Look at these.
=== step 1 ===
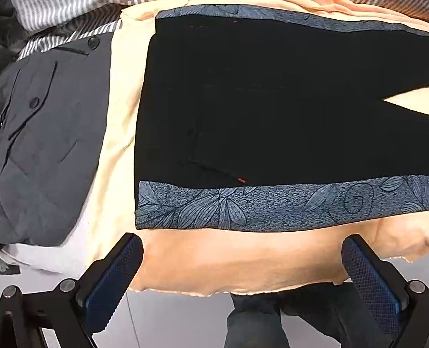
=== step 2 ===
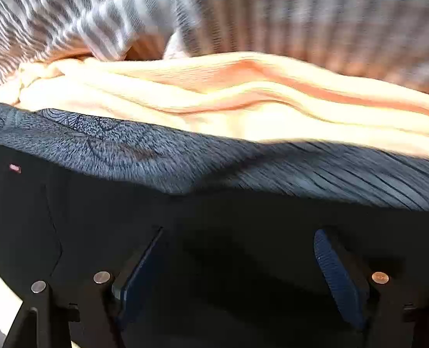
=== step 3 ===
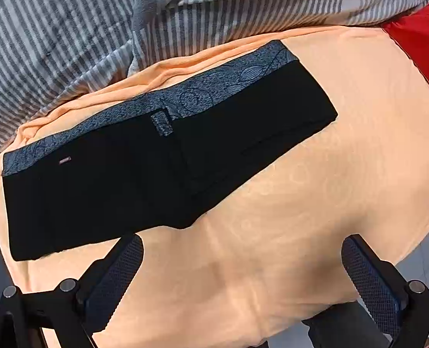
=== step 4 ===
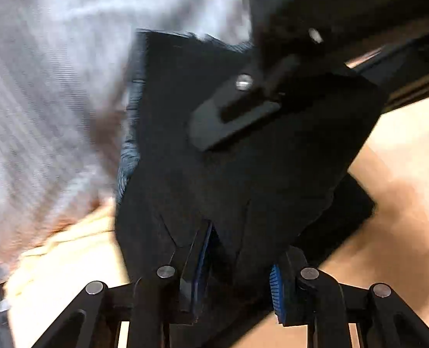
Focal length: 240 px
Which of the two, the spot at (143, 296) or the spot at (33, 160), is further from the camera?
the spot at (33, 160)

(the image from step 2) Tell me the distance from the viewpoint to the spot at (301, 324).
11.0 centimetres

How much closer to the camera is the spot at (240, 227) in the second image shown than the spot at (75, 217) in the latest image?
18.0 centimetres

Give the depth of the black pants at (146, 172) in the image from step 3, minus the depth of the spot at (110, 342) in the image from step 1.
-50.3 centimetres

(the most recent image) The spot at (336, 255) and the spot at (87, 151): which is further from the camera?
the spot at (87, 151)

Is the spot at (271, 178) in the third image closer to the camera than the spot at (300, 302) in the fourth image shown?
no

